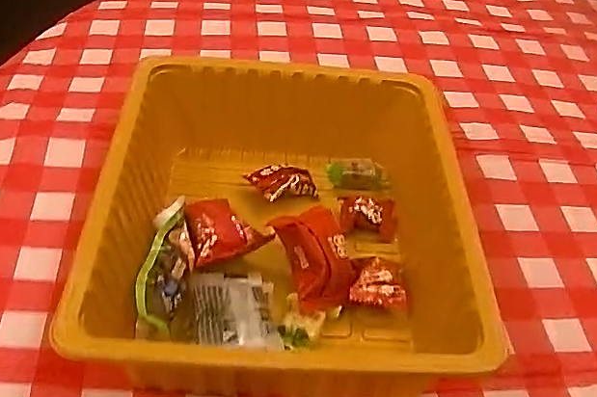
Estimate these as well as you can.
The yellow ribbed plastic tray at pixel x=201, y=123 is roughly 21.3 centimetres across.
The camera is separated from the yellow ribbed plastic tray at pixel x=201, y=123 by 52.6 centimetres.
